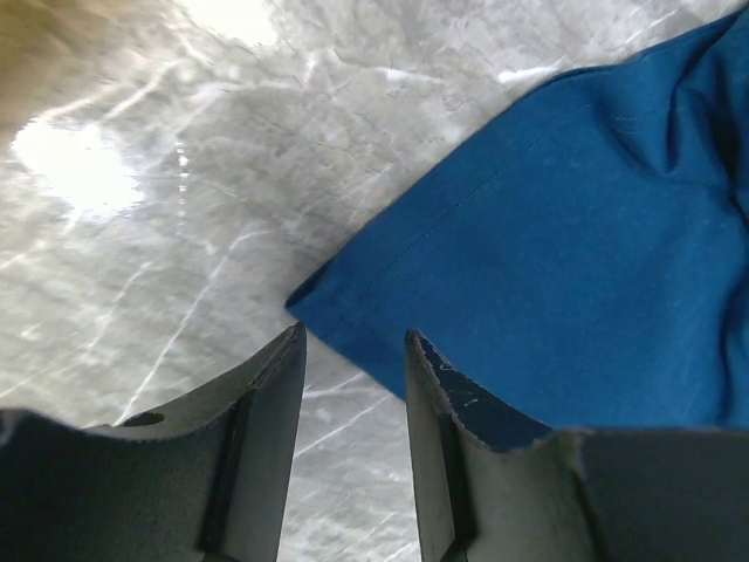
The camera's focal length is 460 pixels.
Q1. Does the shirt @ (562, 258) lie left or right of the jaws?
A1. right

Q2. How far ahead of your fingertips is the shirt @ (562, 258), counting only the way the gripper faces?
A2. approx. 6.0 centimetres

